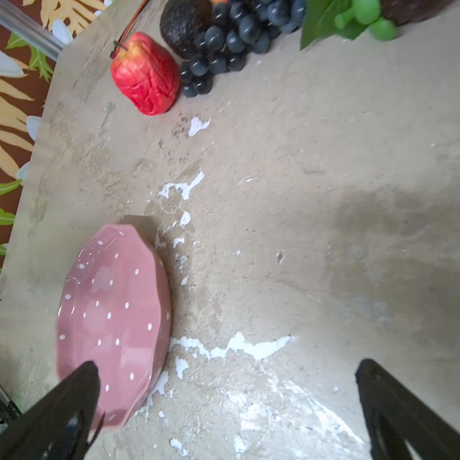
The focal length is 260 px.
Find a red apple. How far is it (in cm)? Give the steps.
Position in the image: (146, 75)
Edges: (126, 95), (169, 53)
Size in the image = sqrt((169 - 126)^2 + (95 - 53)^2) = 60 px
Physical size: about 6.3 cm
Depth = focal length * physical size / size in the image = 260 * 6.3 / 60 = 27.3 cm
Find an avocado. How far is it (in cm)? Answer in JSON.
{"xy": [186, 15], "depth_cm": 25.1}
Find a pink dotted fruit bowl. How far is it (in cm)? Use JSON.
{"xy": [115, 301], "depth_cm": 29.3}
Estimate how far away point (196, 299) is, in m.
0.233
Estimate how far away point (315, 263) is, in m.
0.178
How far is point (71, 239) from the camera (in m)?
0.408
